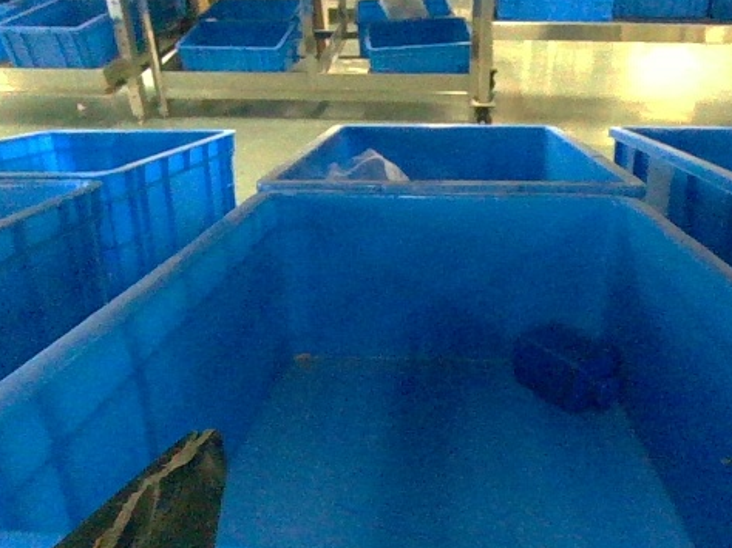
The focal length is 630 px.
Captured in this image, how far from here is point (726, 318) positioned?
1.026ft

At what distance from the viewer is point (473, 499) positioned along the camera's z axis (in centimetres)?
39.6

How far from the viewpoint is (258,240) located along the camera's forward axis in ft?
1.645

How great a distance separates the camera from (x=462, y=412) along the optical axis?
485mm

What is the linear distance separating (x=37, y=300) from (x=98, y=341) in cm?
28.0

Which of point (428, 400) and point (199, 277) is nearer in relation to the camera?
point (199, 277)

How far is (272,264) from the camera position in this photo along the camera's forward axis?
0.533 meters

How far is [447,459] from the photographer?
436 millimetres

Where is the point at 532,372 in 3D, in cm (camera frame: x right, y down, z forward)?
(13.7, 8.2, 50.4)

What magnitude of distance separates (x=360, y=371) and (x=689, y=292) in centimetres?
28.8

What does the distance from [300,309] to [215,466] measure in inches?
18.83

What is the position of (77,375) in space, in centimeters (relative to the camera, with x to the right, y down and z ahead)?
(-11.5, 4.1, 25.9)

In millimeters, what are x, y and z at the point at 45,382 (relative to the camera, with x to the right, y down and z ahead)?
(-118, 40, 239)

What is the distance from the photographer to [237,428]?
450 millimetres

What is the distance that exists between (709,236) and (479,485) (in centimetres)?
38.7

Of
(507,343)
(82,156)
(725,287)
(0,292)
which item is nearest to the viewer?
(725,287)

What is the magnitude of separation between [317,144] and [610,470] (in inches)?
21.46

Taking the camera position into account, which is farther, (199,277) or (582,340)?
(582,340)

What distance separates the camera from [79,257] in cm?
57.8

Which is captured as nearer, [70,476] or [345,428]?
[70,476]

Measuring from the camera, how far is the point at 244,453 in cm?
45.3

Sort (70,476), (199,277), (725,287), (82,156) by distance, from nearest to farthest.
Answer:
(70,476) < (725,287) < (199,277) < (82,156)

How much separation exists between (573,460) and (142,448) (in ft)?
0.918
